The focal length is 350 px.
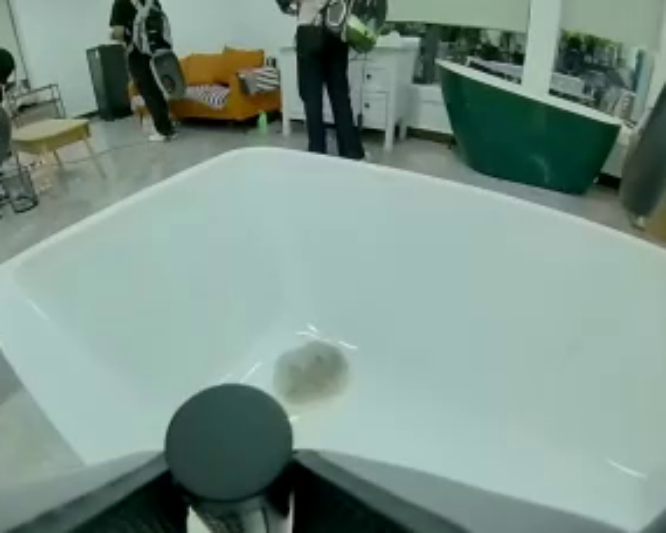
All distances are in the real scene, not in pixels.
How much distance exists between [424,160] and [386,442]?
220.0cm

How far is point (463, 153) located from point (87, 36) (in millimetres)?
4747

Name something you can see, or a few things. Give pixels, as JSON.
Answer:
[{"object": "round black cap", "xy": [232, 450]}]

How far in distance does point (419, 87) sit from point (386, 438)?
277.1cm

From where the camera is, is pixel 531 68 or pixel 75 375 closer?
pixel 75 375

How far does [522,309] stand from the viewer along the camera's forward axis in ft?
2.128

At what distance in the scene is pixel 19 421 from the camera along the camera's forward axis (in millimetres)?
691

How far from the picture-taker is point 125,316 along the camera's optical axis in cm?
55.2

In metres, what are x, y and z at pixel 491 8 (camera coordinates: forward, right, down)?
(2.324, 1.278, -1.900)

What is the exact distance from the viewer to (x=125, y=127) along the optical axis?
332.3 centimetres

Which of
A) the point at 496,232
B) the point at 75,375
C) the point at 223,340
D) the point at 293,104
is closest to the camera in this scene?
the point at 75,375

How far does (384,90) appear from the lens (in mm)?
2456

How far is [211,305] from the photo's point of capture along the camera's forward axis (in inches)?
28.96

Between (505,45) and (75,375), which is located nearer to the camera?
(75,375)

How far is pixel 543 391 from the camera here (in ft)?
2.215

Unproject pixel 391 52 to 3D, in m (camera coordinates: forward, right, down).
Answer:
(2.310, 0.460, -1.480)

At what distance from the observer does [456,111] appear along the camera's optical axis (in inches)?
87.27

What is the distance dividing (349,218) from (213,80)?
307.0 cm
